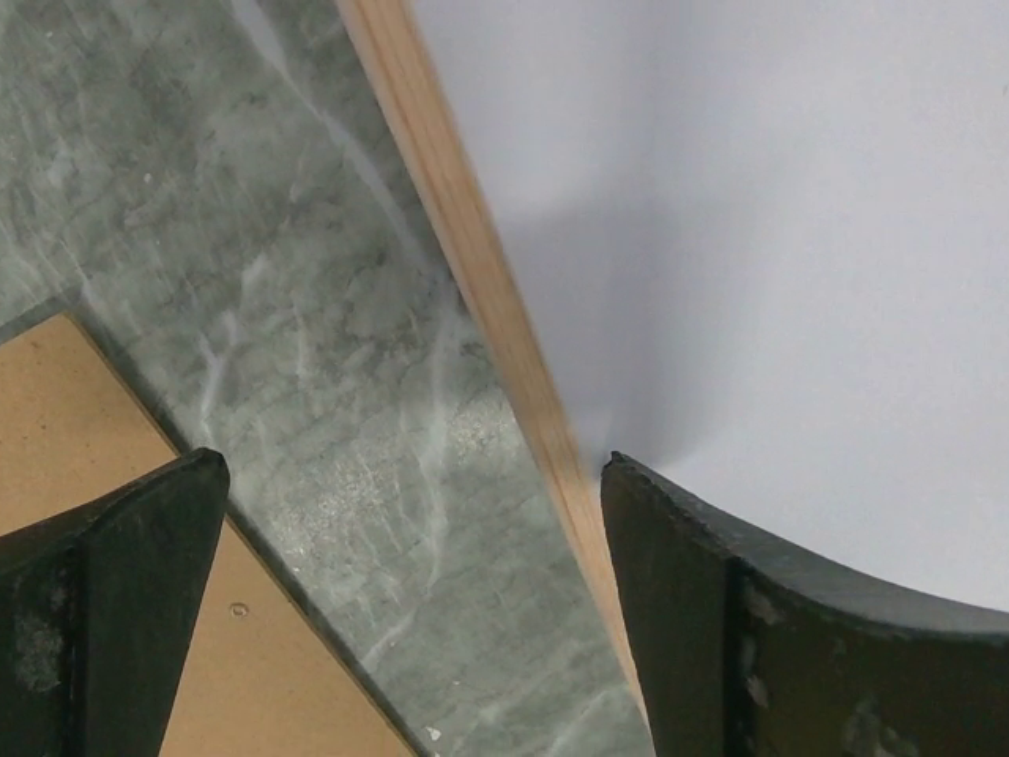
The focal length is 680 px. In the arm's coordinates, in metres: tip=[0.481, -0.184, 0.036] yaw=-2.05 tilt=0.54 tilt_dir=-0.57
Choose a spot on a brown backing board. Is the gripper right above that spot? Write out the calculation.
Brown backing board: pixel (14, 440)
Spot straight below the gripper: (409, 424)
Offset right in the image: about -0.094 m
Offset up in the image: about -0.001 m
Image right, in the arm's axes = (cos(yaw), sin(yaw)) = (cos(-2.05), sin(-2.05)) = (-0.461, -0.887)
Image up, in the arm's axes = (-sin(yaw), cos(yaw)) = (0.887, -0.461)
Move = offset right * image right + offset up * image up = -0.094 * (-0.461, -0.887) + (-0.001) * (0.887, -0.461) = (0.042, 0.084) m
Target = tip + move = (0.481, -0.184) + (0.042, 0.084) = (0.523, -0.100) m
Distance to move = sqrt(0.042^2 + 0.084^2) = 0.094 m
Lined up (within 0.02 m)? 0.094 >= 0.02, so no
